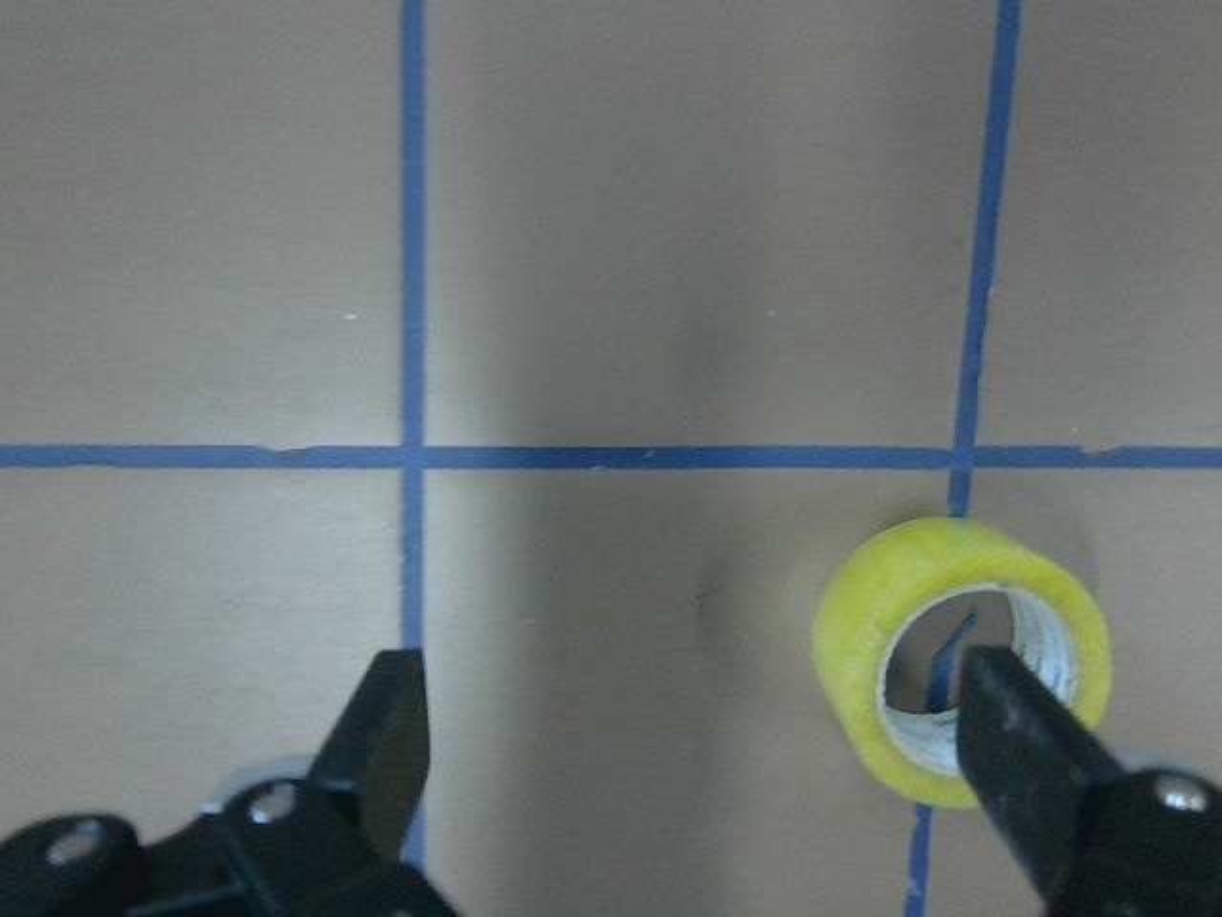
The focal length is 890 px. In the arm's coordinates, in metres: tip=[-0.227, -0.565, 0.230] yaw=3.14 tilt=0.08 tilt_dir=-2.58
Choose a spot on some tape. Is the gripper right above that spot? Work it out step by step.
Tape: at (927, 562)
Going straight down, the gripper lands at: (628, 459)
Error right in the picture: about 0.118 m
Error up in the picture: about -0.039 m
Picture right, in the arm's axes = (cos(yaw), sin(yaw)) = (cos(3.14), sin(3.14)) = (-1.000, 0.002)
Picture up, in the arm's axes = (-sin(yaw), cos(yaw)) = (-0.002, -1.000)
Move = error right * picture right + error up * picture up = 0.118 * (-1.000, 0.002) + (-0.039) * (-0.002, -1.000) = (-0.118, 0.039) m
Target = tip + move = (-0.227, -0.565) + (-0.118, 0.039) = (-0.345, -0.526) m
Distance to move = sqrt((-0.118)^2 + 0.039^2) = 0.124 m
Lined up (within 0.02 m)? 0.124 >= 0.02, so no
